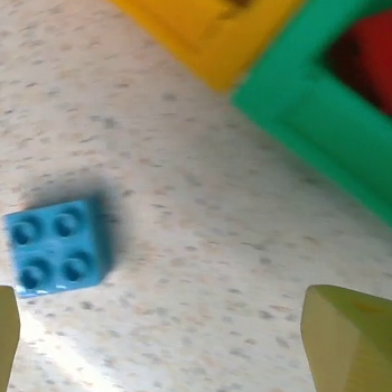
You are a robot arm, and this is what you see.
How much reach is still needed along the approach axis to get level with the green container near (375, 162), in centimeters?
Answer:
4.4 cm or so.
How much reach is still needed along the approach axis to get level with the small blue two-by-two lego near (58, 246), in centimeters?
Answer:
5.8 cm or so.
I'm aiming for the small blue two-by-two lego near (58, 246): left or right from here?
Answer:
The answer is left.
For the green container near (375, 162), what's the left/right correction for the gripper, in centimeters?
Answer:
Should be 6.4 cm right.
